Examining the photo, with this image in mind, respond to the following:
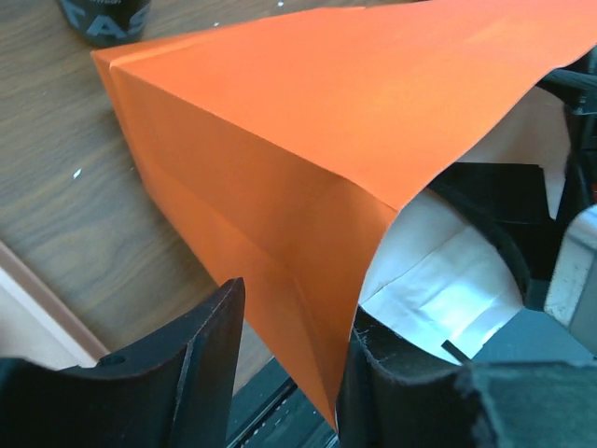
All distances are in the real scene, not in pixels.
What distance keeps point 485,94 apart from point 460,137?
0.082ft

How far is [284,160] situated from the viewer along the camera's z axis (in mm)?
105

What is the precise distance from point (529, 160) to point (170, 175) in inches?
8.28

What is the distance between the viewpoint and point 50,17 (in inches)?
11.79

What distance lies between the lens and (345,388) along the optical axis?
0.293ft

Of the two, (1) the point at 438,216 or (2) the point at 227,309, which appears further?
(1) the point at 438,216

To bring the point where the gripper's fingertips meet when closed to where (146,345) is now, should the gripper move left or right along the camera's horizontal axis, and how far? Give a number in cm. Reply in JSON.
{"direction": "left", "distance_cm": 2.8}

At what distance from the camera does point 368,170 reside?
0.088m

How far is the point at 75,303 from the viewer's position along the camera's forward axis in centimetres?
27.7

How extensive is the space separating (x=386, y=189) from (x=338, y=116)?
40mm

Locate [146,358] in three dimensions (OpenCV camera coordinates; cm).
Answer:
(-3.2, 2.6, 7.2)

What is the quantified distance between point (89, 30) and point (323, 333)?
30.2 centimetres

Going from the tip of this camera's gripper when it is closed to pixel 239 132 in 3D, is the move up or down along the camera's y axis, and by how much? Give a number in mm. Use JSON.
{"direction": "up", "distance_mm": 56}

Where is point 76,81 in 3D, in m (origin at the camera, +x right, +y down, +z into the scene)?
(-0.191, -0.121, 0.300)

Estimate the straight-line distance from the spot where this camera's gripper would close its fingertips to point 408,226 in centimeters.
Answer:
11.0

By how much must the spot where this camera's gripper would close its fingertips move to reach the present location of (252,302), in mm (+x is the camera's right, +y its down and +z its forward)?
(-16, 11, 20)

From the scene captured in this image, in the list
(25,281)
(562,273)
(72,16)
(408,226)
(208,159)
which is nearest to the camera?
(562,273)

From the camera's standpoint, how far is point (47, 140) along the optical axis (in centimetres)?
28.5

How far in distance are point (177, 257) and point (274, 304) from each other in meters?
0.195

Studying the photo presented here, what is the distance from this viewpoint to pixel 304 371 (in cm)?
14.1

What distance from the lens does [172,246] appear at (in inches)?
12.34

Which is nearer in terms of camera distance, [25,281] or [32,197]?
[25,281]

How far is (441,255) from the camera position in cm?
21.3

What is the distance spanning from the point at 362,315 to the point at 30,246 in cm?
27.9

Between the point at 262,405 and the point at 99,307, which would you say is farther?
the point at 262,405

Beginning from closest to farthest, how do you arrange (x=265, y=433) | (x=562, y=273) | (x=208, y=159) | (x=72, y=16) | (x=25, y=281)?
(x=562, y=273)
(x=208, y=159)
(x=25, y=281)
(x=72, y=16)
(x=265, y=433)

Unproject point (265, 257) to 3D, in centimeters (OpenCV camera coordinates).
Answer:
(-1.5, 1.1, 13.8)
